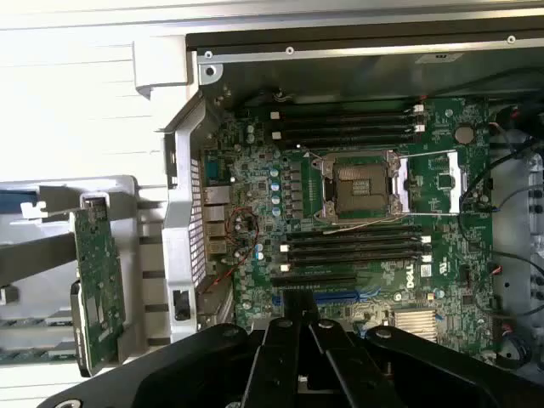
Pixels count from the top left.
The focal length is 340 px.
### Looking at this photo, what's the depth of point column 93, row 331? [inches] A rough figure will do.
12 inches

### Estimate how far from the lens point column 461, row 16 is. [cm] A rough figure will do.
36 centimeters

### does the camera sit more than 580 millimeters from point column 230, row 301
No

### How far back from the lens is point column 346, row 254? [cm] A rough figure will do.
36 centimeters

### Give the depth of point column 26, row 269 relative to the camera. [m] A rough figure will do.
0.28 meters

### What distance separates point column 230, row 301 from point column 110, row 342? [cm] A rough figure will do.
13 centimeters

